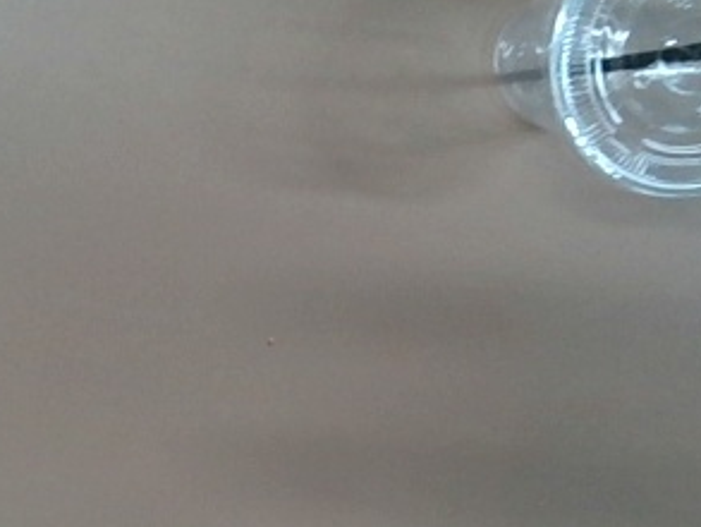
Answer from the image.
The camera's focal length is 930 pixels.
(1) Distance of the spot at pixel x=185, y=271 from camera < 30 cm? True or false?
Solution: False.
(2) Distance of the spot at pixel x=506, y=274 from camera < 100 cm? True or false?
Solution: True.
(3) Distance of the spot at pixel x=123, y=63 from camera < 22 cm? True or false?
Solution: False.
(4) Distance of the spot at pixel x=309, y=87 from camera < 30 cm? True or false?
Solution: False.
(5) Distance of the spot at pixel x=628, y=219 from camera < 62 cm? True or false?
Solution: True.
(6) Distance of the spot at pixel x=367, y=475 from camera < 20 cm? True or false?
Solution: False.
